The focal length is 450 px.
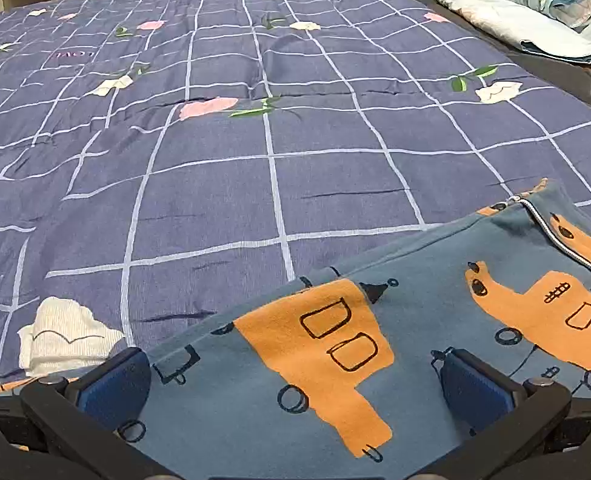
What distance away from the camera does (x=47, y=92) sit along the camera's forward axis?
39.1cm

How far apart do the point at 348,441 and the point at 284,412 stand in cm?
2.2

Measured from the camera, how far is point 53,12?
0.804m

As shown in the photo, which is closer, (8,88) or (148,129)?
(148,129)

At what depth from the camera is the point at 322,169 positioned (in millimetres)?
242

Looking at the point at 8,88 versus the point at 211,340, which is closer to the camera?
the point at 211,340

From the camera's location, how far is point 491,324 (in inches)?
6.33

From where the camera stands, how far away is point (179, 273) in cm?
18.4

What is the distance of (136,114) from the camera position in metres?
0.320

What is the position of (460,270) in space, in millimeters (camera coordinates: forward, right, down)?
(177, 67, 12)

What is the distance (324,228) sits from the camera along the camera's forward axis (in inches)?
8.12

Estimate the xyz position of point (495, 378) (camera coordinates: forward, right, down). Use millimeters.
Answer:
(106, 52, 36)

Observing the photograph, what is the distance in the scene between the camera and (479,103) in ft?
1.124

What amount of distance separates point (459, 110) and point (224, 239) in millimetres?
231

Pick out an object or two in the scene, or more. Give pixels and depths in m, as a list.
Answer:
- checked blue quilt (200,145): 0.261 m
- pants (412,332): 0.156 m

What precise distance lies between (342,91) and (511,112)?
138mm

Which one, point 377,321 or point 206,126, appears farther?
point 206,126

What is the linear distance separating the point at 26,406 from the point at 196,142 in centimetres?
20.9
